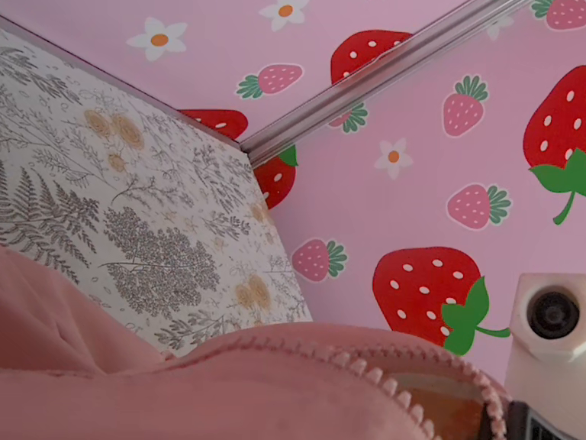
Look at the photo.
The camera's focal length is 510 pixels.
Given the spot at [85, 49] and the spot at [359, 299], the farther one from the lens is the spot at [359, 299].
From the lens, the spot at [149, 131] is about 0.634 m away.
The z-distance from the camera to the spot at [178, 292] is 0.534 m.
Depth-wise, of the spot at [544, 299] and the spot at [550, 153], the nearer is the spot at [544, 299].
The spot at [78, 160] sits 0.517 m from the camera.
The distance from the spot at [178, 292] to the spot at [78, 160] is 0.134 m.
